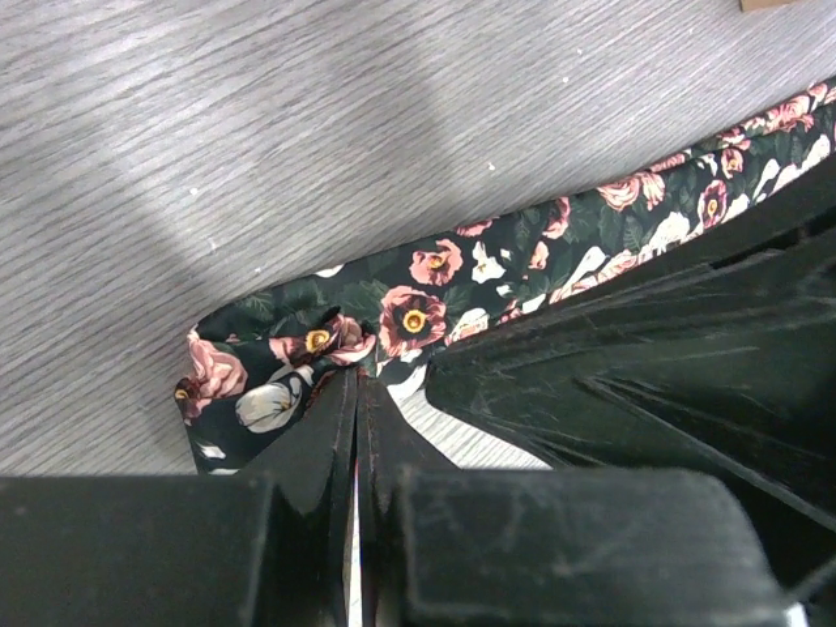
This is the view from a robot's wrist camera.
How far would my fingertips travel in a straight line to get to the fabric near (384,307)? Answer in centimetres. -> 2.7cm
